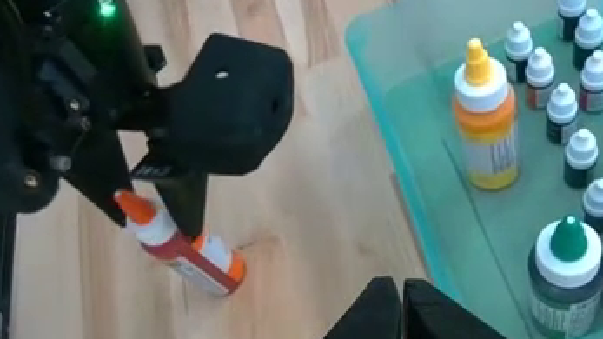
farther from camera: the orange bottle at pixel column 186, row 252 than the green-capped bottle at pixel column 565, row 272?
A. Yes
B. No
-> A. Yes
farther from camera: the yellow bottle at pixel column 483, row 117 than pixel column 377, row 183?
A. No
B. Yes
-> A. No
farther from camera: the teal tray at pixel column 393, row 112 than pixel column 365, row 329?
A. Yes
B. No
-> A. Yes
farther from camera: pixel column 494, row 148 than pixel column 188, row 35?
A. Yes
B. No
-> B. No
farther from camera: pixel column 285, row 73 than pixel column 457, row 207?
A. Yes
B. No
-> B. No
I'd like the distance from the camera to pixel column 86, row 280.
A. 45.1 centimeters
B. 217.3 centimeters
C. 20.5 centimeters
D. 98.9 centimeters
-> A. 45.1 centimeters
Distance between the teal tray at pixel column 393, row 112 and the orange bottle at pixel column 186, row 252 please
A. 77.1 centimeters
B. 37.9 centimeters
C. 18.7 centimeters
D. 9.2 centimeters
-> C. 18.7 centimeters
